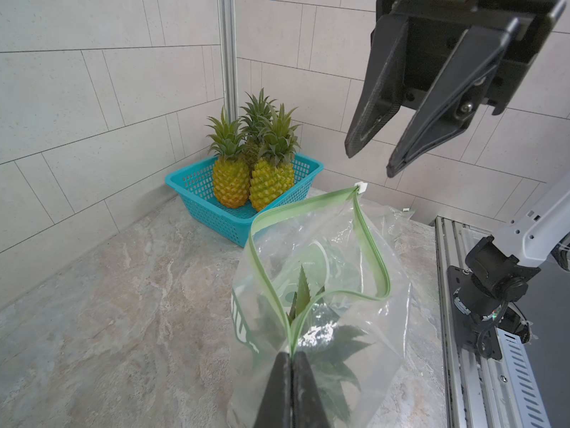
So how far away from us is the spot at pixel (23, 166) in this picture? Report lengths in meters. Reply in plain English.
Depth: 0.41 m.
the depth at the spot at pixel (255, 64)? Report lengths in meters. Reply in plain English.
0.74 m, roughly.
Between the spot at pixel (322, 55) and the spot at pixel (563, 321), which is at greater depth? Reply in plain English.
The spot at pixel (322, 55) is deeper.
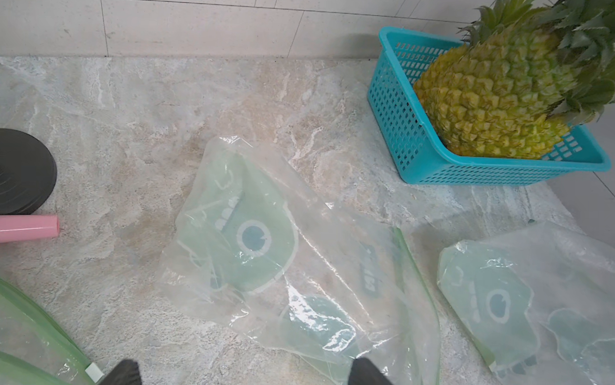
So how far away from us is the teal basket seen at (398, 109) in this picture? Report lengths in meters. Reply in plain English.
Depth: 0.52 m.
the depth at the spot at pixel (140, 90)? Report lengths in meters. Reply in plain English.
0.41 m, roughly.
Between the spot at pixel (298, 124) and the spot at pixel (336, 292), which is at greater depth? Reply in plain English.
The spot at pixel (298, 124) is deeper.
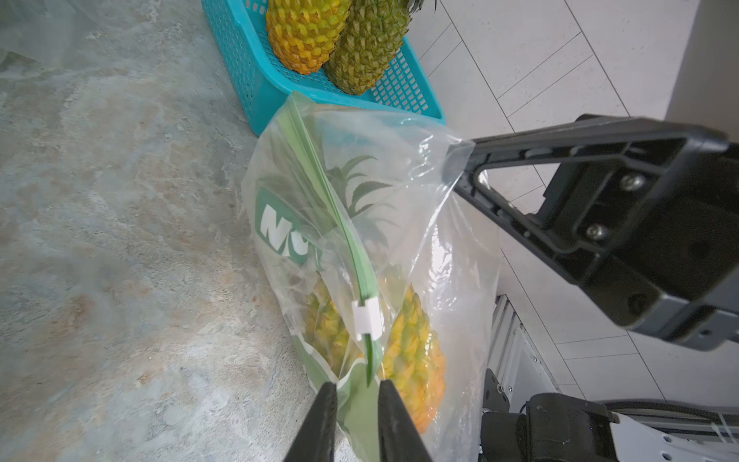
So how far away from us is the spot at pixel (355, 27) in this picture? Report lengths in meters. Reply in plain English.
Depth: 0.37 m.
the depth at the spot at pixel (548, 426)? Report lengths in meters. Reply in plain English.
0.28 m, roughly.
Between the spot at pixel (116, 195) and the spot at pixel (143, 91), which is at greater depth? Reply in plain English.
The spot at pixel (143, 91) is deeper.
